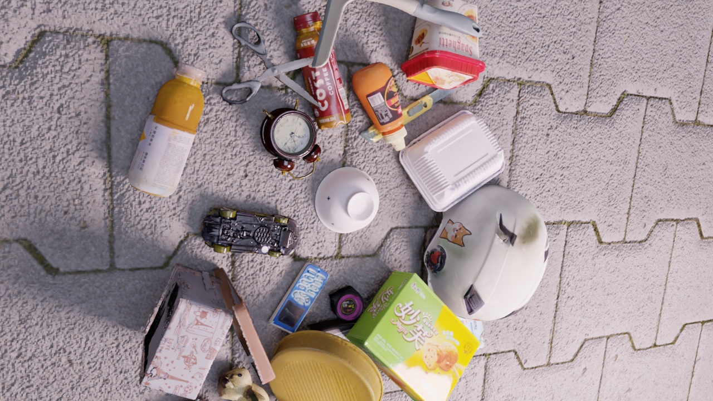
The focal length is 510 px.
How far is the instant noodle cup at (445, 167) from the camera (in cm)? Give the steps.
Edge pixels: (415, 187), (493, 134)
Actual size parallel to the image plane ~ 16.6 cm
Size in the image = sqrt((493 - 415)**2 + (187 - 134)**2) = 94 px
Distance from the camera = focal length * actual size / size in the image = 510 * 16.6 / 94 = 90.1 cm
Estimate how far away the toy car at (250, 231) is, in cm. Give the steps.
Edge pixels: (201, 228), (299, 234)
Actual size parallel to the image plane ~ 15.6 cm
Size in the image = sqrt((299 - 201)**2 + (234 - 228)**2) = 98 px
Distance from the camera = focal length * actual size / size in the image = 510 * 15.6 / 98 = 81.2 cm
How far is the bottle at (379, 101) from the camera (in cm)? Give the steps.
Edge pixels: (360, 69), (405, 147)
Actual size parallel to the image plane ~ 14.9 cm
Size in the image = sqrt((405 - 360)**2 + (147 - 69)**2) = 90 px
Distance from the camera = focal length * actual size / size in the image = 510 * 14.9 / 90 = 84.4 cm
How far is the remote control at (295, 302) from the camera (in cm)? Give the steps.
Edge pixels: (319, 267), (280, 329)
Actual size parallel to the image plane ~ 12.6 cm
Size in the image = sqrt((319 - 280)**2 + (329 - 267)**2) = 73 px
Distance from the camera = focal length * actual size / size in the image = 510 * 12.6 / 73 = 88.0 cm
